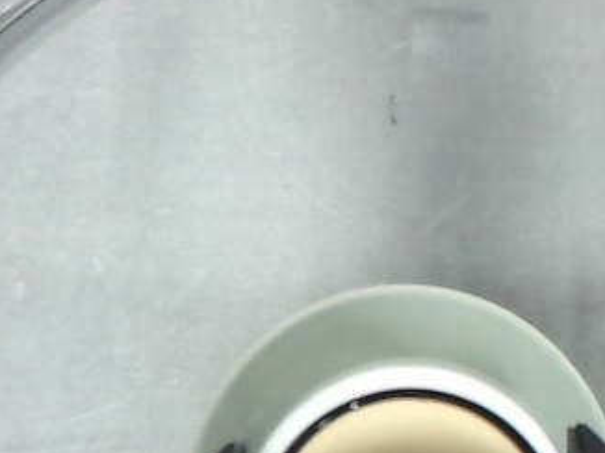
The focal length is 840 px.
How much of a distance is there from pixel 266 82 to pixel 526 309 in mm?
171

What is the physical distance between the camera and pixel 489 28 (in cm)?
41.0

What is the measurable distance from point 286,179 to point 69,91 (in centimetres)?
10.7

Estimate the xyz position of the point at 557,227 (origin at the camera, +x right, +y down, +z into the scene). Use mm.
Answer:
(130, 0, 419)

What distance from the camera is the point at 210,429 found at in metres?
0.13

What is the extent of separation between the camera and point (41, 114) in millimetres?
409

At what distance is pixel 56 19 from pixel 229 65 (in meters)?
0.25

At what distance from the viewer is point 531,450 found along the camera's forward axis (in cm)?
10.6

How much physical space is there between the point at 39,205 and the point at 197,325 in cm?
9.1

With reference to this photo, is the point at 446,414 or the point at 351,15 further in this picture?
the point at 351,15

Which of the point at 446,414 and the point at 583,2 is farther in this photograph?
the point at 583,2

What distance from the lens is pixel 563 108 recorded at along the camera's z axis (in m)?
0.42

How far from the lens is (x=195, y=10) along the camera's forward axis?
412 millimetres

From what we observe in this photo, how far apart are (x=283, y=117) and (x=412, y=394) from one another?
0.33m

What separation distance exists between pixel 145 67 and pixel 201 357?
0.461 feet

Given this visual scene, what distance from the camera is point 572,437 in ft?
0.38

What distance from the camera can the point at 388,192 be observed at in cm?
42.8

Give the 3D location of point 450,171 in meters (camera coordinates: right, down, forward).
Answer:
(0.075, -0.028, 0.427)

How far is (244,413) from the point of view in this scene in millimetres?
124

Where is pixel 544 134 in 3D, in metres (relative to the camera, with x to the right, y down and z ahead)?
(0.123, -0.047, 0.420)
